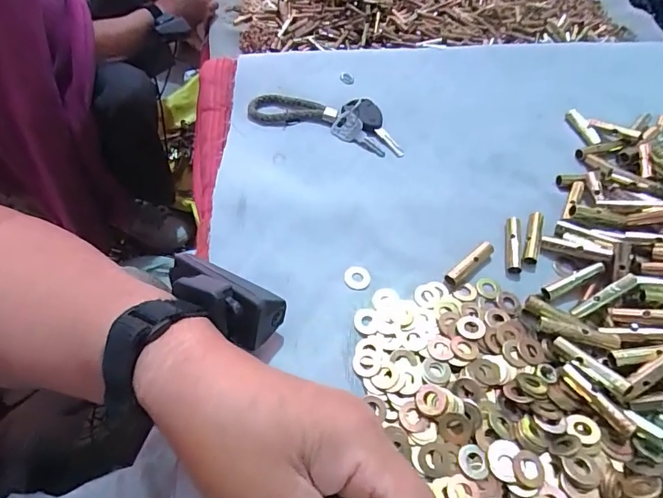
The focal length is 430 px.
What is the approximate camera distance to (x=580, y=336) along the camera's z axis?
0.885ft

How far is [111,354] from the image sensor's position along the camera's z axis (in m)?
0.192

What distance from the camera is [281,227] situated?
1.018ft

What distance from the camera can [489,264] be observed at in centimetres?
31.0

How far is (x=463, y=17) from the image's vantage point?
78.0 centimetres

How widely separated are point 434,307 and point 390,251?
50 mm

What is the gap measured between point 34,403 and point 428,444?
25.4cm

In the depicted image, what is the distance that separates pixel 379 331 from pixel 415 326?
24 millimetres

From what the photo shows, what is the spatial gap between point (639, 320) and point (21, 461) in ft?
1.342

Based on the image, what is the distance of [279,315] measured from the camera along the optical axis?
0.257 metres

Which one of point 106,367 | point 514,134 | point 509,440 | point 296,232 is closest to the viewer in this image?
point 106,367

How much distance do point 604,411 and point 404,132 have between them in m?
0.251

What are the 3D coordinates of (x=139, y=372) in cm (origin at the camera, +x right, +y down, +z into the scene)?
(-8.5, 5.4, 19.1)

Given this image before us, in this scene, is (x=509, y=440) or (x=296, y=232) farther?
(x=296, y=232)

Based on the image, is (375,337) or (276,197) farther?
(276,197)

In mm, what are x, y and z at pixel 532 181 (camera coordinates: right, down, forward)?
(165, -56, 360)

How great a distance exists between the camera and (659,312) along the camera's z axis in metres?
0.265

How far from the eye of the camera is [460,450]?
0.775 feet

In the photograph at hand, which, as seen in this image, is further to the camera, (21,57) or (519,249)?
(21,57)

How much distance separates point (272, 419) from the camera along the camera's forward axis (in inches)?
6.78

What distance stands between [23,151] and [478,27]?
0.877 metres

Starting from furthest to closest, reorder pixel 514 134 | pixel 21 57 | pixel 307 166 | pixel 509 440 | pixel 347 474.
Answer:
pixel 21 57 > pixel 514 134 > pixel 307 166 > pixel 509 440 > pixel 347 474

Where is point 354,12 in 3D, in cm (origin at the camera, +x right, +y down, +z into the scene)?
(4.3, -45.2, 81.6)
